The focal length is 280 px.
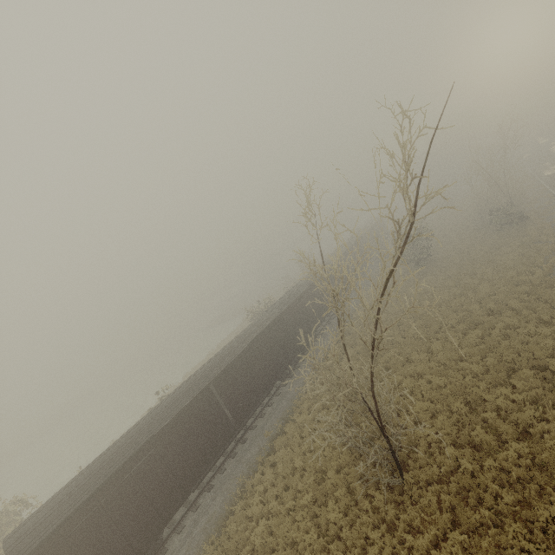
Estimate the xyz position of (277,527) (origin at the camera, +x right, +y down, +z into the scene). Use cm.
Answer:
(2, 1020, 1131)

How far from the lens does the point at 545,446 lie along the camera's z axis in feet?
31.7

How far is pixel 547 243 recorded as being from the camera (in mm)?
21719

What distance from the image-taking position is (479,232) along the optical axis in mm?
31766

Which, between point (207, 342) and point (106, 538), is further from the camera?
point (207, 342)

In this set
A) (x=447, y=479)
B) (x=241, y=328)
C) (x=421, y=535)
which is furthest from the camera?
(x=241, y=328)

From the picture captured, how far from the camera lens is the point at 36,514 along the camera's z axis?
11.4 metres

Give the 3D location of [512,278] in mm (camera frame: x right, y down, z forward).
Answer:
(16385, 91, 19312)

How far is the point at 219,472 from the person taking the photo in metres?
16.0

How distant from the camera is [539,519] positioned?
25.3 ft

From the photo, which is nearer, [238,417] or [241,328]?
[238,417]

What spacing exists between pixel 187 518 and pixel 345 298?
14415mm

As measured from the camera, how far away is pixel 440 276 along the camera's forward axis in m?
26.6

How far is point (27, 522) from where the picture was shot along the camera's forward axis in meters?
11.2

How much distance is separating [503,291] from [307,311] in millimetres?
14419

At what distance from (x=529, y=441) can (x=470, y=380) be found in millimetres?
3623

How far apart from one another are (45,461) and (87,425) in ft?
23.2

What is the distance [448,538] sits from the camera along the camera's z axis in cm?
878

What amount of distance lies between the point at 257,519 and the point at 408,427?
804cm

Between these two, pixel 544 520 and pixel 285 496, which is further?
pixel 285 496

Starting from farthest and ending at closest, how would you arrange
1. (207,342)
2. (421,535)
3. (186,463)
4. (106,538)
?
(207,342), (186,463), (106,538), (421,535)
